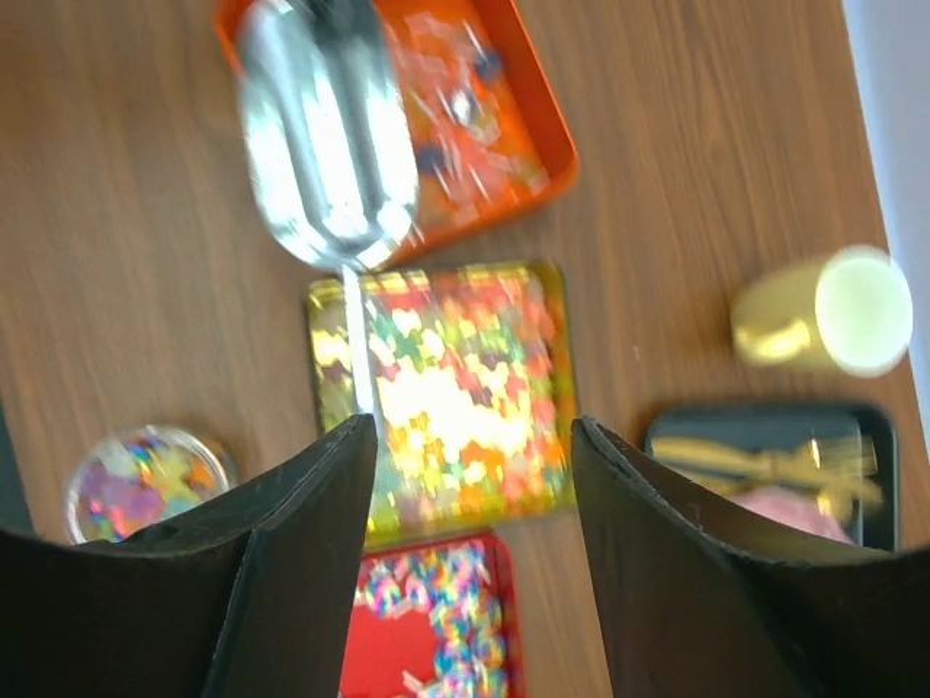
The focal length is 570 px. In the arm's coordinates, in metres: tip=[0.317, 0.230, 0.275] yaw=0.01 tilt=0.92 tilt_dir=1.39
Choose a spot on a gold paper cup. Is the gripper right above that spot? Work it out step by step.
Gold paper cup: pixel (827, 309)
Spot straight below the gripper: (385, 392)
Error right in the picture ≈ 0.278 m
Error up in the picture ≈ 0.057 m
Picture right, in the arm's axes = (cos(yaw), sin(yaw)) = (cos(0.01), sin(0.01)) = (1.000, 0.010)
Picture up, in the arm's axes = (-sin(yaw), cos(yaw)) = (-0.010, 1.000)
Move = error right × picture right + error up × picture up = 0.278 × (1.000, 0.010) + 0.057 × (-0.010, 1.000) = (0.277, 0.060) m
New position = tip + move = (0.317, 0.230) + (0.277, 0.060) = (0.594, 0.290) m
Length of the move = √(0.277² + 0.060²) = 0.283 m
Lined up (within 0.02 m)? 0.283 ≥ 0.02, so no
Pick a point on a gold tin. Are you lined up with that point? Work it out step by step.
Gold tin: pixel (451, 393)
Spot straight below the gripper: (385, 392)
Error right in the picture ≈ 0.046 m
Error up in the picture ≈ 0.000 m
Picture right, in the arm's axes = (cos(yaw), sin(yaw)) = (cos(0.01), sin(0.01)) = (1.000, 0.010)
Picture up, in the arm's axes = (-sin(yaw), cos(yaw)) = (-0.010, 1.000)
Move = error right × picture right + error up × picture up = 0.046 × (1.000, 0.010) + 0.000 × (-0.010, 1.000) = (0.046, 0.000) m
New position = tip + move = (0.317, 0.230) + (0.046, 0.000) = (0.363, 0.230) m
Length of the move = √(0.046² + 0.000²) = 0.046 m
Lined up (within 0.02 m)? 0.046 ≥ 0.02, so no
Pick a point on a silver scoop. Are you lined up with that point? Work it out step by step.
Silver scoop: pixel (323, 138)
Spot straight below the gripper: (385, 392)
Error right in the picture ≈ -0.040 m
Error up in the picture ≈ 0.105 m
Picture right, in the arm's axes = (cos(yaw), sin(yaw)) = (cos(0.01), sin(0.01)) = (1.000, 0.010)
Picture up, in the arm's axes = (-sin(yaw), cos(yaw)) = (-0.010, 1.000)
Move = error right × picture right + error up × picture up = -0.040 × (1.000, 0.010) + 0.105 × (-0.010, 1.000) = (-0.041, 0.105) m
New position = tip + move = (0.317, 0.230) + (-0.041, 0.105) = (0.276, 0.335) m
Length of the move = √((-0.041)² + 0.105²) = 0.113 m
Lined up (within 0.02 m)? 0.113 ≥ 0.02, so no
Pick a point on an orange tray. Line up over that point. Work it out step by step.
Orange tray: pixel (486, 124)
Spot straight below the gripper: (385, 392)
Error right in the picture ≈ 0.072 m
Error up in the picture ≈ 0.198 m
Picture right, in the arm's axes = (cos(yaw), sin(yaw)) = (cos(0.01), sin(0.01)) = (1.000, 0.010)
Picture up, in the arm's axes = (-sin(yaw), cos(yaw)) = (-0.010, 1.000)
Move = error right × picture right + error up × picture up = 0.072 × (1.000, 0.010) + 0.198 × (-0.010, 1.000) = (0.070, 0.199) m
New position = tip + move = (0.317, 0.230) + (0.070, 0.199) = (0.387, 0.429) m
Length of the move = √(0.070² + 0.199²) = 0.211 m
Lined up before the move (within 0.02 m)? 0.211 ≥ 0.02, so no
